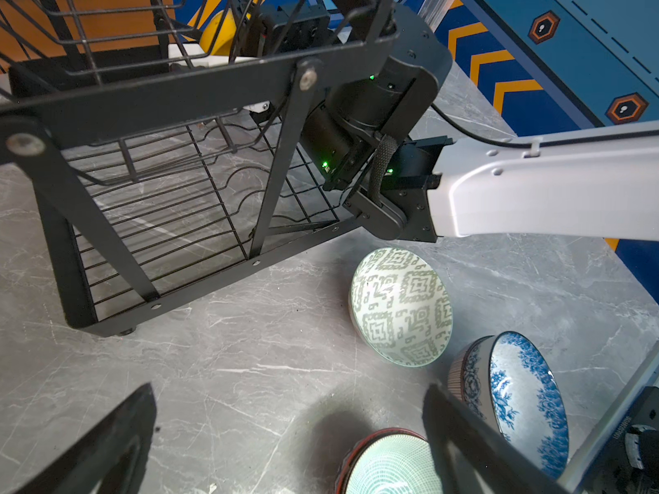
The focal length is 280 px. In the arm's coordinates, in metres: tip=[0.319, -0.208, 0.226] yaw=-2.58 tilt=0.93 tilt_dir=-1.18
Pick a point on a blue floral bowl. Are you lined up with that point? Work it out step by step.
Blue floral bowl: at (500, 379)
Spot straight below the gripper: (243, 389)
Gap right in the image ≈ 0.287 m
Gap up in the image ≈ 0.006 m
Image right, in the arm's axes = (cos(yaw), sin(yaw)) = (cos(-2.58), sin(-2.58)) = (-0.846, -0.533)
Image up, in the arm's axes = (-sin(yaw), cos(yaw)) = (0.533, -0.846)
Move = gap right * image right + gap up * image up = 0.287 * (-0.846, -0.533) + 0.006 * (0.533, -0.846) = (-0.240, -0.158) m
Target = tip + move = (0.319, -0.208) + (-0.240, -0.158) = (0.079, -0.366) m
Length of the move = sqrt((-0.240)^2 + (-0.158)^2) = 0.287 m
Lined up (within 0.02 m)? 0.287 >= 0.02, so no
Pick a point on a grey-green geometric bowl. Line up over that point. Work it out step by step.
Grey-green geometric bowl: at (398, 299)
Spot straight below the gripper: (243, 389)
Gap right in the image ≈ 0.188 m
Gap up in the image ≈ 0.093 m
Image right, in the arm's axes = (cos(yaw), sin(yaw)) = (cos(-2.58), sin(-2.58)) = (-0.846, -0.533)
Image up, in the arm's axes = (-sin(yaw), cos(yaw)) = (0.533, -0.846)
Move = gap right * image right + gap up * image up = 0.188 * (-0.846, -0.533) + 0.093 * (0.533, -0.846) = (-0.109, -0.179) m
Target = tip + move = (0.319, -0.208) + (-0.109, -0.179) = (0.210, -0.387) m
Length of the move = sqrt((-0.109)^2 + (-0.179)^2) = 0.210 m
Lined up before the move (within 0.02 m)? 0.210 >= 0.02, so no
